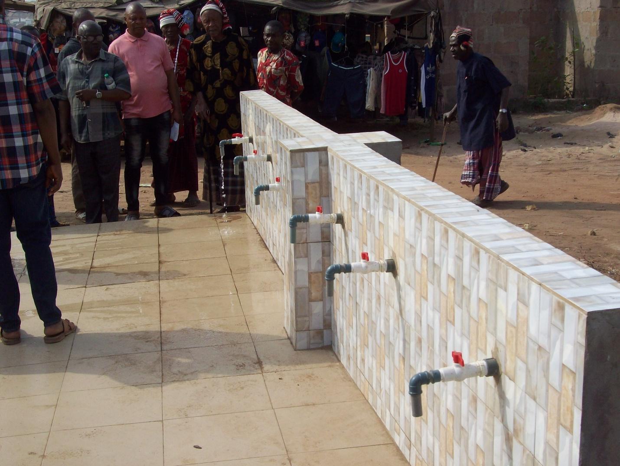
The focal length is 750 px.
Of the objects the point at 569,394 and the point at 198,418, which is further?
the point at 198,418

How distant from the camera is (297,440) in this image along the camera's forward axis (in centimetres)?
276

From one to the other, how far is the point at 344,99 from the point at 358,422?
32.1ft

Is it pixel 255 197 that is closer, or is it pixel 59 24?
pixel 255 197

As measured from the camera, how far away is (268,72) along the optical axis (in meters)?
6.79

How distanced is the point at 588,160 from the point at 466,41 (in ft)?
13.3

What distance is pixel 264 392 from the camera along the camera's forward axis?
3.14 m

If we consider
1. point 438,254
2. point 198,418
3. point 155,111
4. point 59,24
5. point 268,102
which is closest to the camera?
point 438,254

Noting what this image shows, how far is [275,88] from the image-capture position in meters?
6.81

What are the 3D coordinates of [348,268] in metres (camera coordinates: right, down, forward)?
(0.14, 0.12, 2.61)

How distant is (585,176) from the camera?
31.5 ft

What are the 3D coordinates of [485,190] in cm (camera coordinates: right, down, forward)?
(186, -45, 791)

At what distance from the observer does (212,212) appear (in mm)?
6625

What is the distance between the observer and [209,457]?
266cm

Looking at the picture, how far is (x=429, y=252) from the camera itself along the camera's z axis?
216 centimetres

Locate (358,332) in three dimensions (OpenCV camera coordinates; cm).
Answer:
(20, 41, 307)

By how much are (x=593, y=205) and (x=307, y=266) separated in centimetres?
561

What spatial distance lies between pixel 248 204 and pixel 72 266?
5.15 ft

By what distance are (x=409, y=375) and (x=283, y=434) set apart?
0.62 metres

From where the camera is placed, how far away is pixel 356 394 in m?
3.08

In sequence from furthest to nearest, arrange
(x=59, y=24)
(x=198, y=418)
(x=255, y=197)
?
(x=59, y=24) → (x=255, y=197) → (x=198, y=418)

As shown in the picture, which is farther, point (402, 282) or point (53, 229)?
point (53, 229)

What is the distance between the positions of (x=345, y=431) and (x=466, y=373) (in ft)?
3.58
